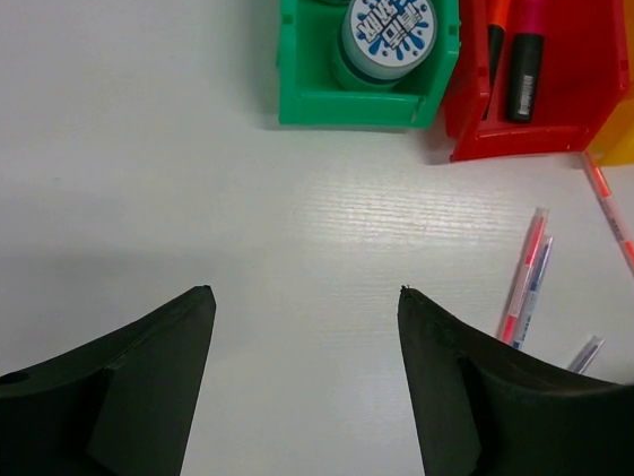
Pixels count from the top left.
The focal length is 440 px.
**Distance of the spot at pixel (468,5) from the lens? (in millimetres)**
Approx. 307 millimetres

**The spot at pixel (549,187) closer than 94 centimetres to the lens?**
Yep

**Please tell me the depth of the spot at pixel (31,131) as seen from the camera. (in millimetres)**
Approx. 334 millimetres

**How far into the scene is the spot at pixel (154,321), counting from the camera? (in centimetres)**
Approx. 10.8 centimetres

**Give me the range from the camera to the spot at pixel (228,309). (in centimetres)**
Approx. 36.0 centimetres

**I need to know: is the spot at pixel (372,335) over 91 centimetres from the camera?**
Nope

